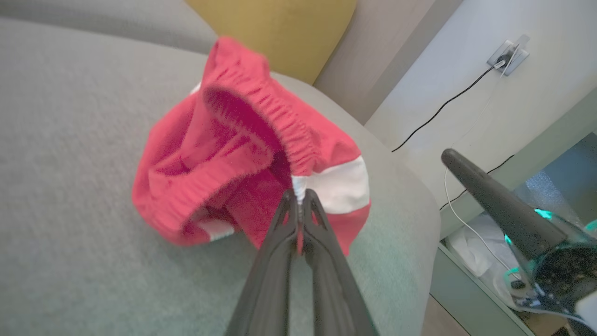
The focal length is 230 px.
> The surface at (276, 54) is how far from the camera? Give it in meters. Return JSON.
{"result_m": 0.650}
> Which is farther away in this picture, the surface at (217, 298) or the surface at (93, 39)? Return JSON.
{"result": "surface at (93, 39)"}
> How much distance lies between the surface at (276, 54) and the surface at (98, 41), point to point? Give it in meters. Return JSON.
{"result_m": 0.480}
> What is the depth value of the surface at (389, 32)? Give it in meters. Return JSON.
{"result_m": 0.702}
> farther from camera: the surface at (211, 320) or the surface at (98, 41)? Return JSON.
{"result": "surface at (98, 41)"}
> In three-dimensional space, how far apart are the surface at (217, 298) and the surface at (93, 39)? Give it in meters. Return JSON.
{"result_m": 0.313}
> Depth reading at the surface at (335, 50)? Give it in meters. Return JSON.
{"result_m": 0.796}
> dist the surface at (211, 320) to the surface at (335, 50)? Give it in meters. Return JSON.
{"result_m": 0.876}
